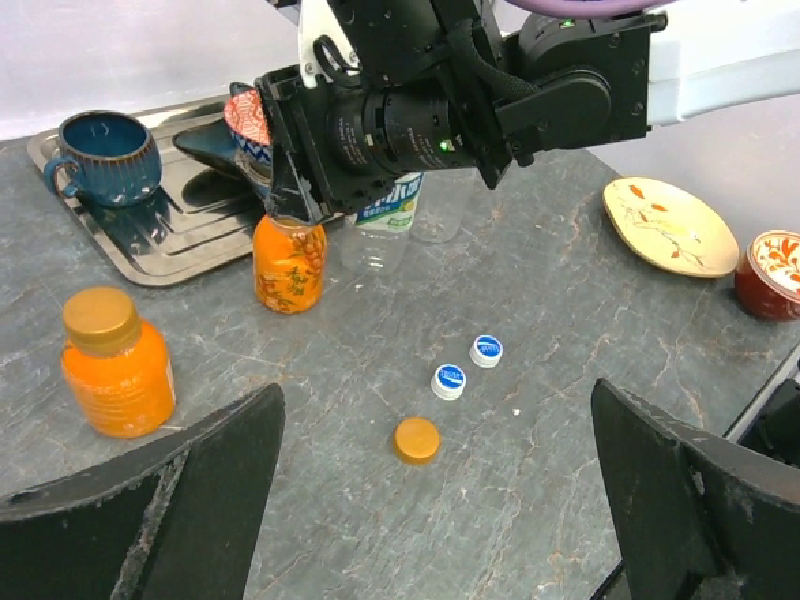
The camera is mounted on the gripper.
1. If the orange-liquid bottle at pixel (116, 355) were pushed sideways toward the image's middle, would it go right or left?
Right
2. To come at the orange-liquid bottle at pixel (116, 355) from its side facing away from the gripper, should you approach it from its right or left, in the camera's view?
Left
